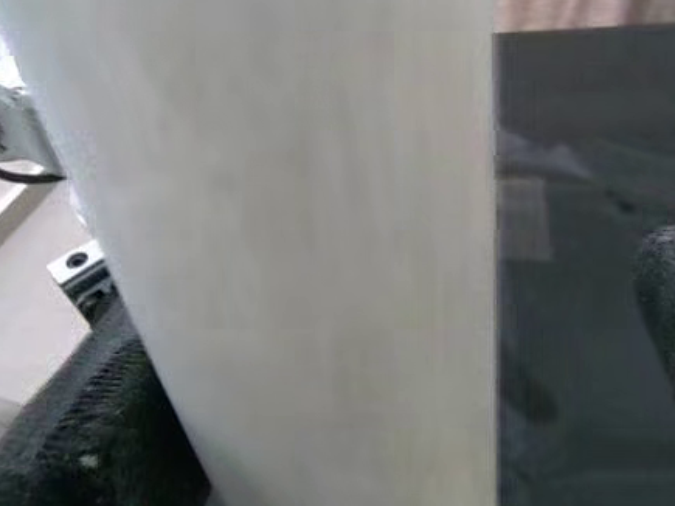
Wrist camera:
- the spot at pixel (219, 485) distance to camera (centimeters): 7.3
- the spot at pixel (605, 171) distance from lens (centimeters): 28.6
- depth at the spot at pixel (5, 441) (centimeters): 6.6
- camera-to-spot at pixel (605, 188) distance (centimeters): 27.7
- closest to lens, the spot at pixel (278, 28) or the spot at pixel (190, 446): spot at pixel (278, 28)
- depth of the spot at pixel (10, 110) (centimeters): 25.6
